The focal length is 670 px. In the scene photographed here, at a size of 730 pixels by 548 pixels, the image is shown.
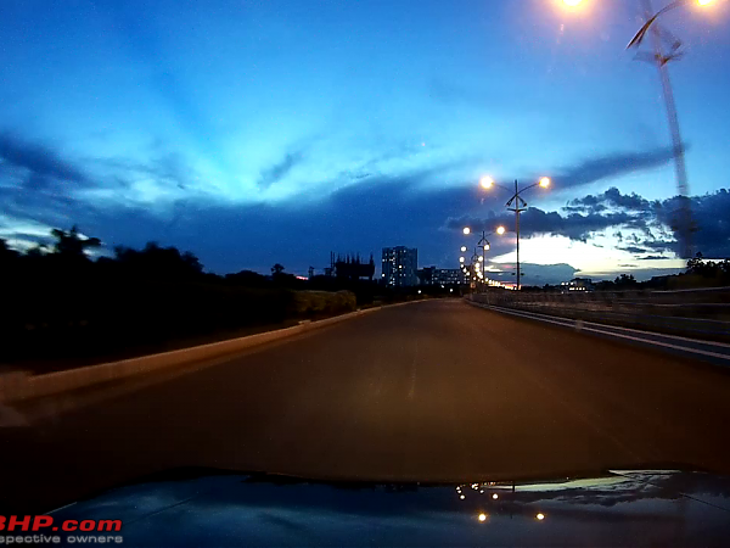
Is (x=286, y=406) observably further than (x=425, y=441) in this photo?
Yes

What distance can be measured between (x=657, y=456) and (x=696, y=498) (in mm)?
2665

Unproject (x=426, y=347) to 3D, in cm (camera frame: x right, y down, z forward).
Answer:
(198, 238, 2149)

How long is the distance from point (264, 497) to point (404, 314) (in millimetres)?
50221

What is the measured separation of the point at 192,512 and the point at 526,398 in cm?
763

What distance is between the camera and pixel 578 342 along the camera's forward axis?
2350 centimetres

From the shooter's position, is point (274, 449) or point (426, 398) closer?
point (274, 449)

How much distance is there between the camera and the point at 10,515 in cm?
486

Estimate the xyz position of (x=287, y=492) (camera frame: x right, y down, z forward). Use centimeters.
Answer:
(-56, 159, 487)

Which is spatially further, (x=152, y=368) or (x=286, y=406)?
(x=152, y=368)

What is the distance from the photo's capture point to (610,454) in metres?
7.04

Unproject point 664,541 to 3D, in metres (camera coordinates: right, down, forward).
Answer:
(1.74, 1.55, 3.84)

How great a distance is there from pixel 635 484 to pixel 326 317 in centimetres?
4296

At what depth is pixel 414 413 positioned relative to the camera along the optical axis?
31.7 feet

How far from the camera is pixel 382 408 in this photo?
10.1m

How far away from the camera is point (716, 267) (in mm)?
23937

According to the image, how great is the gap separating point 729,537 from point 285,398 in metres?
8.16

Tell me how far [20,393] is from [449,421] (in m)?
7.01

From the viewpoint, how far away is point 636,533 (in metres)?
3.94

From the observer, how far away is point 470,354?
18809 mm

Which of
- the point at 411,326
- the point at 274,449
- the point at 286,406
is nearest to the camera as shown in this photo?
the point at 274,449

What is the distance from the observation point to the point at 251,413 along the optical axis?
9823 millimetres

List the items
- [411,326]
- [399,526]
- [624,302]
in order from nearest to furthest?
[399,526] → [624,302] → [411,326]
